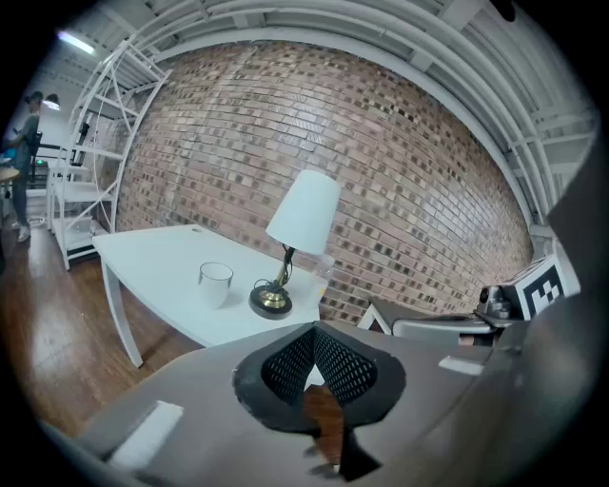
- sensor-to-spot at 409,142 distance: 66.5 cm.
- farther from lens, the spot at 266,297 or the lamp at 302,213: The spot at 266,297.
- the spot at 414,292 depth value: 83.5 cm.
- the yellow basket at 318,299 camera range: Not found.
